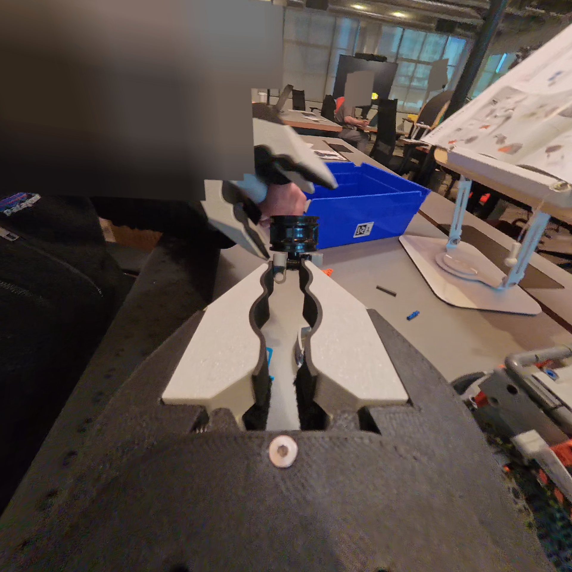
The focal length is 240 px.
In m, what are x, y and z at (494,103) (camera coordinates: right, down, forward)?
(0.364, -0.317, 0.418)

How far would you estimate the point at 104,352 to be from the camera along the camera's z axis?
22.7 centimetres

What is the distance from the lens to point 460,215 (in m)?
0.459

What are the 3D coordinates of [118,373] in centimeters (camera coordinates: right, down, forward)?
(-14.9, 7.8, 21.3)

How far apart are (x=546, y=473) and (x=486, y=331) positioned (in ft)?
0.858

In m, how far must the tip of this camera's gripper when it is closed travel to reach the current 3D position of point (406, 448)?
0.116

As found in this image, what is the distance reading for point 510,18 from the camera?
465.8 centimetres

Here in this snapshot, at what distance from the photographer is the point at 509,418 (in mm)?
146

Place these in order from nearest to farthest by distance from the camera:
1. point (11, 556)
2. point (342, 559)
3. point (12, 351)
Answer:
1. point (342, 559)
2. point (11, 556)
3. point (12, 351)

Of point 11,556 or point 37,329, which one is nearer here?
point 11,556

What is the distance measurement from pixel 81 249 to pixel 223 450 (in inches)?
11.37

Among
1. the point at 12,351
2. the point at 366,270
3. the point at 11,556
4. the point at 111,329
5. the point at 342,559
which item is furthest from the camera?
the point at 366,270

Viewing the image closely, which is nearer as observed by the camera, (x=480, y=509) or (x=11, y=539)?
(x=480, y=509)

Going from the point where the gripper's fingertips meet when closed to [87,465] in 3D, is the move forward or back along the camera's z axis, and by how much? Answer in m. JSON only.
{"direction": "back", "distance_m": 0.102}

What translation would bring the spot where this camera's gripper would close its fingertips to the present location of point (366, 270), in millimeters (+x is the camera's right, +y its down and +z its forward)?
(140, -12, 265)

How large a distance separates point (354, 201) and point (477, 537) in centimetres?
41.5

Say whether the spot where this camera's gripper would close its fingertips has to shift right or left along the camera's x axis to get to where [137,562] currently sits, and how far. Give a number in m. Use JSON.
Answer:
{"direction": "left", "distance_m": 0.023}

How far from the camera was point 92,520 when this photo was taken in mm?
41

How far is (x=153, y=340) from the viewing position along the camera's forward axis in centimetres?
24.2

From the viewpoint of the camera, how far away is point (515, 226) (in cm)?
205.5

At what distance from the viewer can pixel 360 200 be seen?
1.323 feet

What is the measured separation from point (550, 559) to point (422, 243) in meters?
0.478

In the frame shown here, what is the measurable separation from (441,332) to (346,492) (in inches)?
13.33

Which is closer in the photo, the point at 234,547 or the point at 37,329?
the point at 234,547

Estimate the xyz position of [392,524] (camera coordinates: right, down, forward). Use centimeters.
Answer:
(1.8, 4.0, 4.1)

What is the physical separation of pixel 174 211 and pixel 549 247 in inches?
117.56

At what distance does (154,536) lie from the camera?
3.9 centimetres
